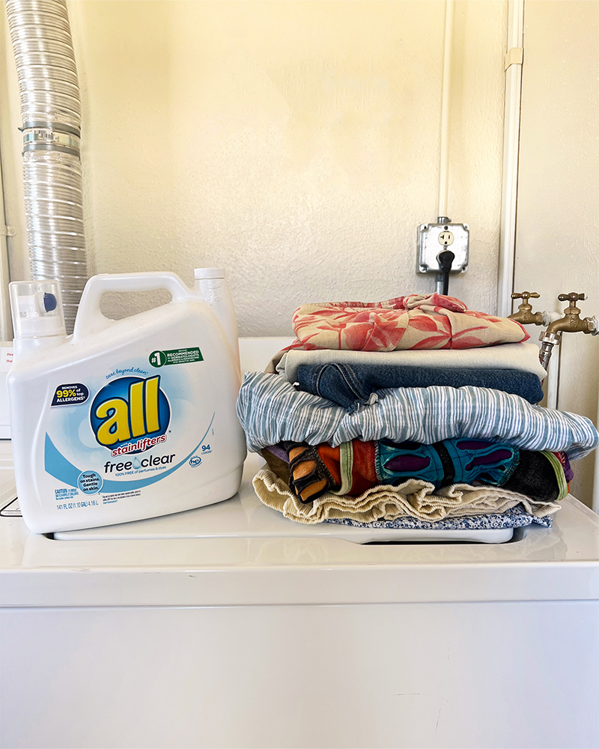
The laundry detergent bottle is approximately 28.7 centimetres in width.
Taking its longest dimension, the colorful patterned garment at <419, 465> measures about 33.4 centimetres.
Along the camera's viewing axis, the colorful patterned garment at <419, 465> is 70.3 centimetres out.
